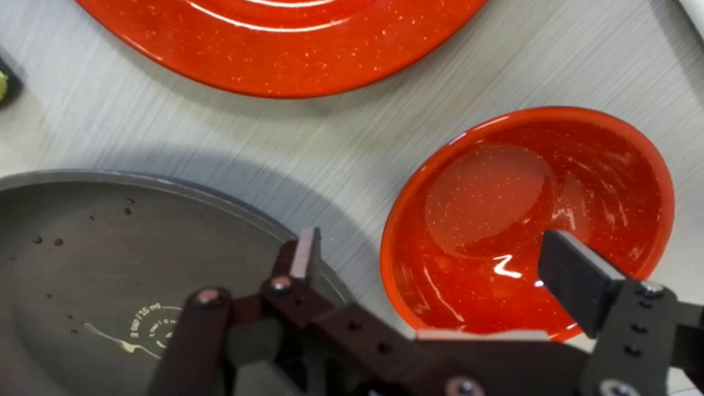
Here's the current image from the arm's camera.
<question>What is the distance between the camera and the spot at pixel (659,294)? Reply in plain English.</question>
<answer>About 112 mm.</answer>
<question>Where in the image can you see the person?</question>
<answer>I can't see the person here.</answer>
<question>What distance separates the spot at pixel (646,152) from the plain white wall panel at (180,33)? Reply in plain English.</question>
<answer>This image doesn't seem to have a plain white wall panel in it.</answer>
